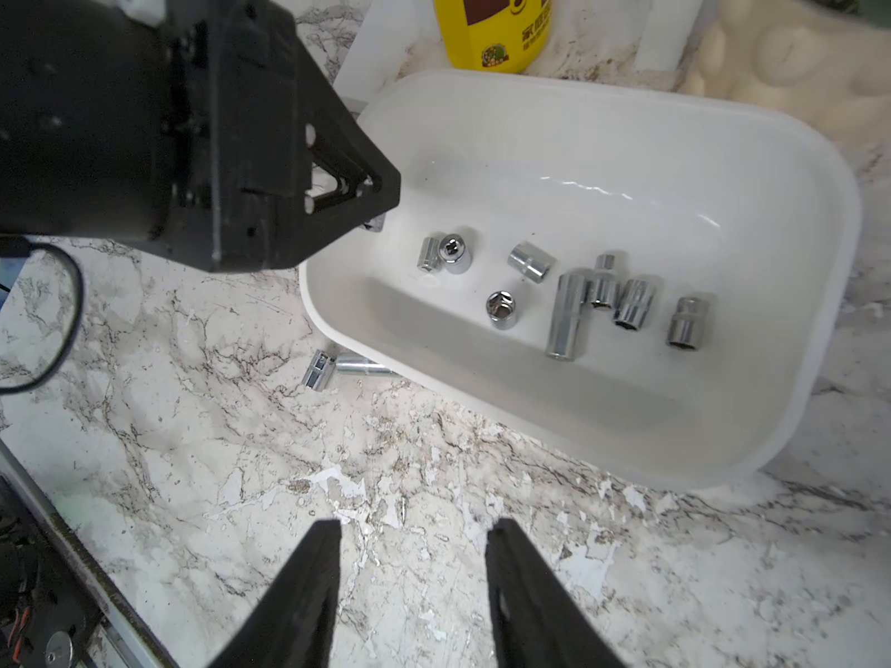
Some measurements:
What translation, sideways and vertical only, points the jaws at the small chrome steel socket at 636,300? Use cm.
right by 13.1 / up by 0.8

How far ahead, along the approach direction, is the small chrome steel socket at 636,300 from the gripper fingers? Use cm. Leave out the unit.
13.5

